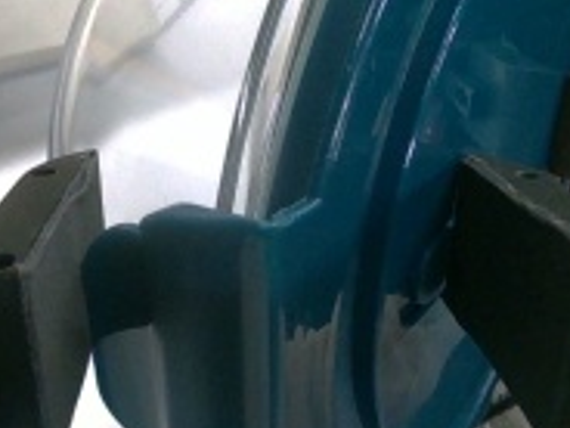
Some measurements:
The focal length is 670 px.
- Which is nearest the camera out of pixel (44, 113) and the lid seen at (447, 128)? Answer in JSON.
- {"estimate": "lid seen at (447, 128)"}
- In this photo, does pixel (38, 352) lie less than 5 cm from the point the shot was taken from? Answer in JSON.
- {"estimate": false}
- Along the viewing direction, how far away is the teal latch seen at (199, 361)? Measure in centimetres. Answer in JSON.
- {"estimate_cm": 8.6}
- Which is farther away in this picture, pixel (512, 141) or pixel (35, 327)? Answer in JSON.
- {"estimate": "pixel (512, 141)"}
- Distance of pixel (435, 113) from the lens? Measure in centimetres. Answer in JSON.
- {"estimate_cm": 9.9}
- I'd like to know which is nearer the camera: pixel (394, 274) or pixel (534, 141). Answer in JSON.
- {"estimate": "pixel (394, 274)"}
